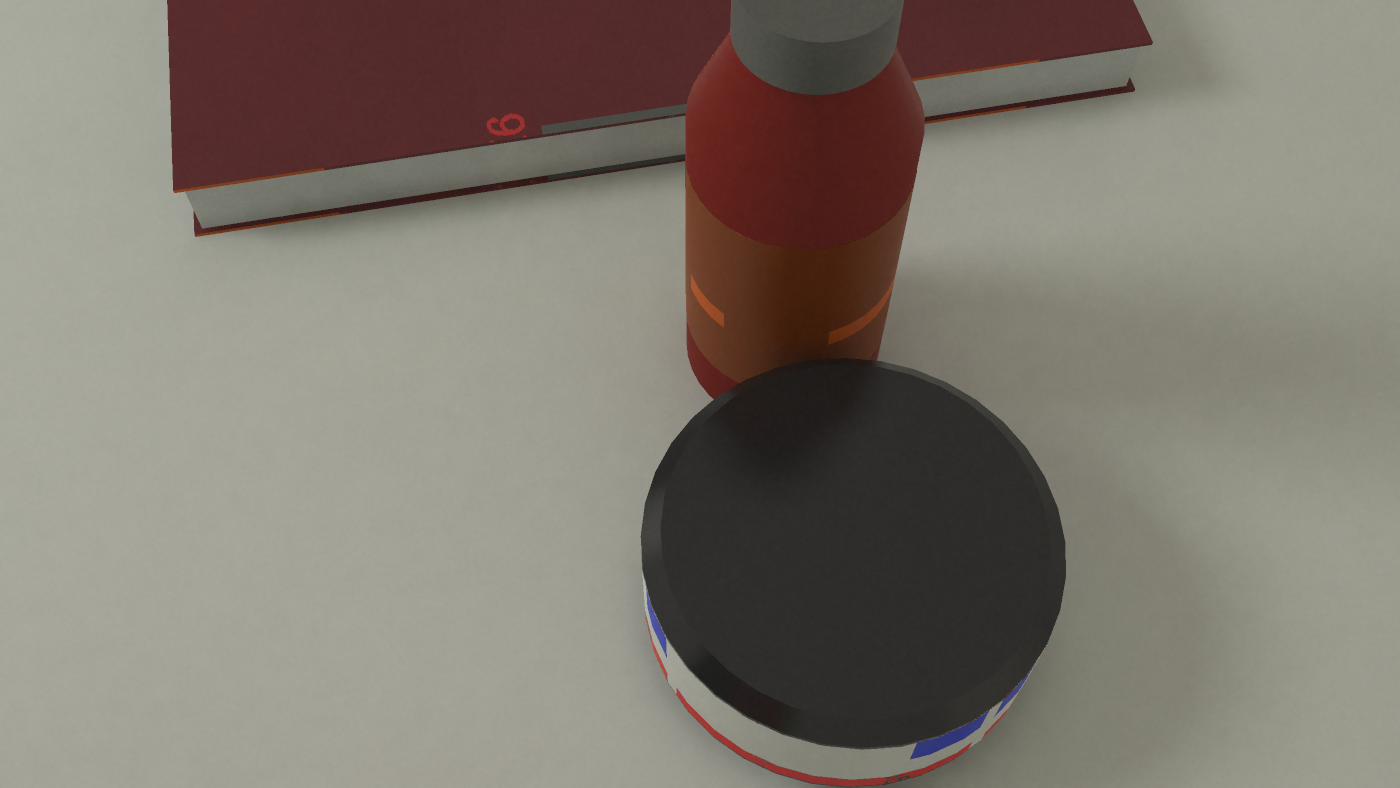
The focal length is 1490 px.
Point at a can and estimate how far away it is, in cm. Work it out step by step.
Pixel: (849, 570)
Endpoints: (643, 586), (1065, 558)
Apparent size = sqrt((1065 - 643)^2 + (586 - 558)^2) = 423 px
Actual size: about 8.3 cm
Distance from the camera = focal length * actual size / apparent size = 1490 * 8.3 / 423 = 29.2 cm
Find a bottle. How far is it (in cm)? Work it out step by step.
Pixel: (796, 186)
Endpoints: (685, 199), (910, 199)
Apparent size = 910 - 685 = 225 px
Actual size: about 4.4 cm
Distance from the camera = focal length * actual size / apparent size = 1490 * 4.4 / 225 = 29.1 cm
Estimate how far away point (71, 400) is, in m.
0.35
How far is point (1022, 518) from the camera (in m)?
0.30
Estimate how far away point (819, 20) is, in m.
0.25
